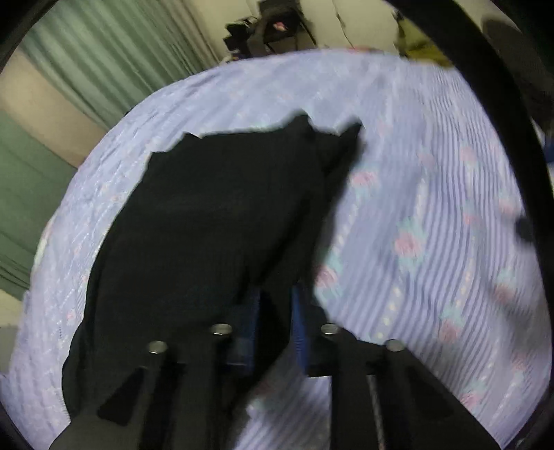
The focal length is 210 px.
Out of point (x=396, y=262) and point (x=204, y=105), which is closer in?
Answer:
Point (x=396, y=262) is closer to the camera.
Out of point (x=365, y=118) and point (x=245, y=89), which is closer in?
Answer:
Point (x=365, y=118) is closer to the camera.
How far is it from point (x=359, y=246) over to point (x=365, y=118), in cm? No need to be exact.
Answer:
15 centimetres
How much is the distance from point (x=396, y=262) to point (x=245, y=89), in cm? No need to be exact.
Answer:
They're about 36 centimetres apart.
